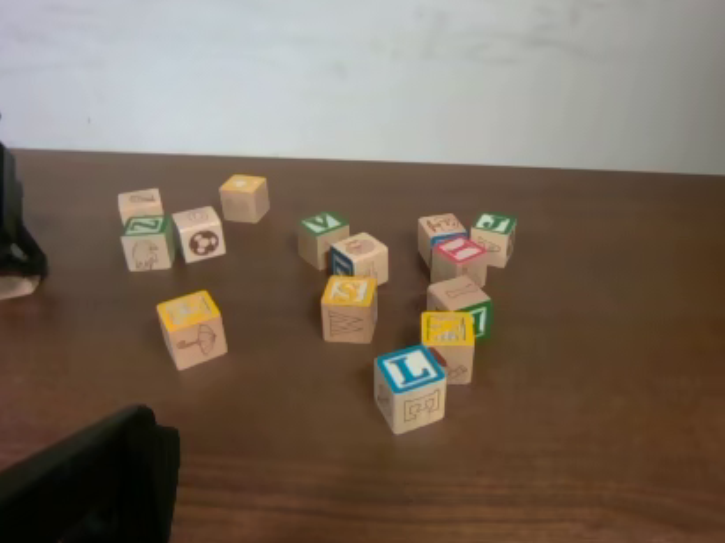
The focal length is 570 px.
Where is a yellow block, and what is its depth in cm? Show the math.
Position in the image: (445, 327)
Endpoints: (422, 329), (473, 329)
Size in the image = 473 - 422 = 51 px
Physical size ≈ 3.0 cm
Depth = focal length × physical size / size in the image = 570 × 3.0 / 51 = 33.5 cm
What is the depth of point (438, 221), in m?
0.451
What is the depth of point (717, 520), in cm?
27.0
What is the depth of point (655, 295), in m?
0.432
